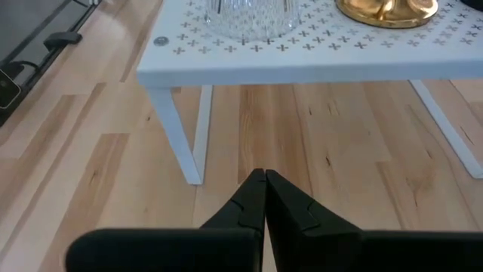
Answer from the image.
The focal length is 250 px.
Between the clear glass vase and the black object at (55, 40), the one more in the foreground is the clear glass vase.
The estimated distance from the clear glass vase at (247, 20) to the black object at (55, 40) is 434 millimetres.
